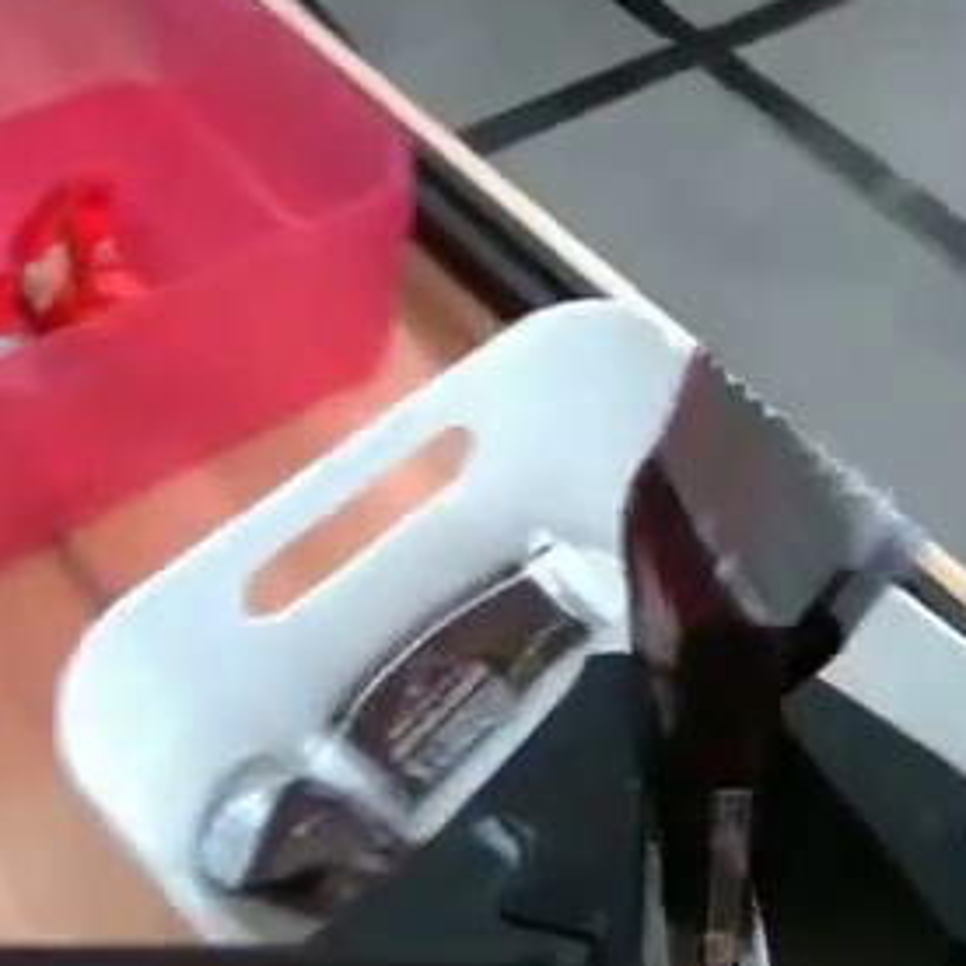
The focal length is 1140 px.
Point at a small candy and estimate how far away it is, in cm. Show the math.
Pixel: (71, 267)
Opposite edges: (14, 272), (117, 236)
Size in the image = √((117 − 14)² + (272 − 236)²) = 109 px
Actual size ≈ 2.9 cm
Depth = focal length × actual size ÷ size in the image = 1140 × 2.9 ÷ 109 = 30.3 cm
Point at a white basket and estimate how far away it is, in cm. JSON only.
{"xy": [204, 684], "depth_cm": 20.9}
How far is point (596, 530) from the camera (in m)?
0.276
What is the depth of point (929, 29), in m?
1.952
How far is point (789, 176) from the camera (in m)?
1.704
